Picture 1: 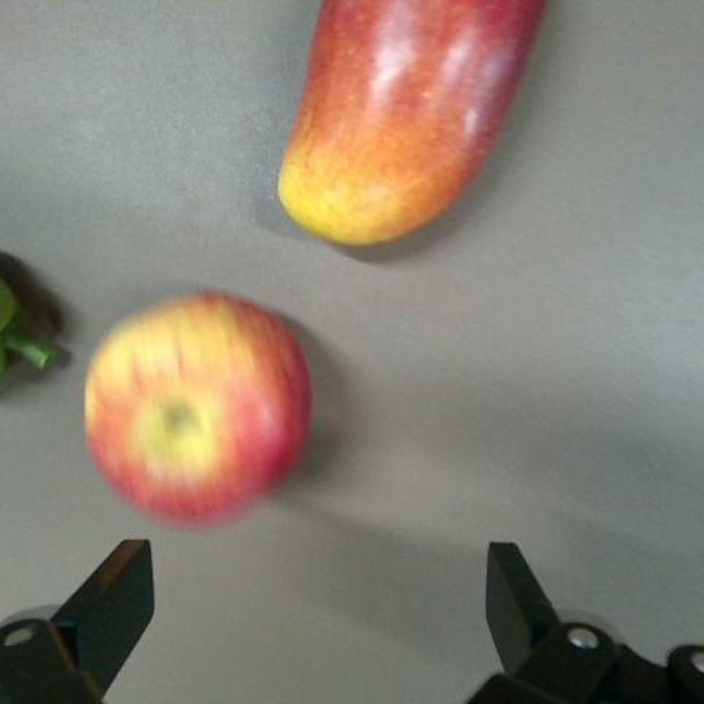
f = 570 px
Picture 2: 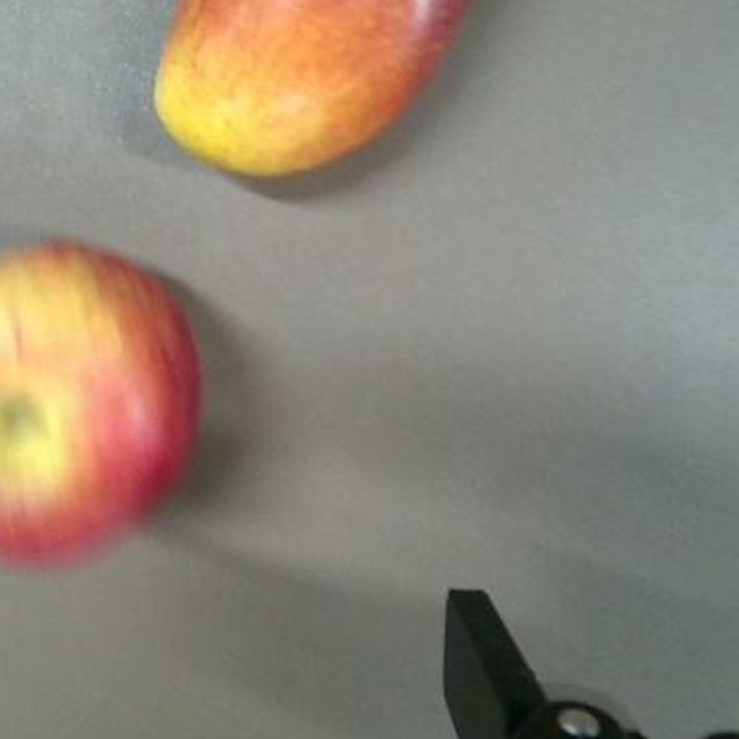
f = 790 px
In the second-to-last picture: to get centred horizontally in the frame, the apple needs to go right.
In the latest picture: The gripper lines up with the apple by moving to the left.
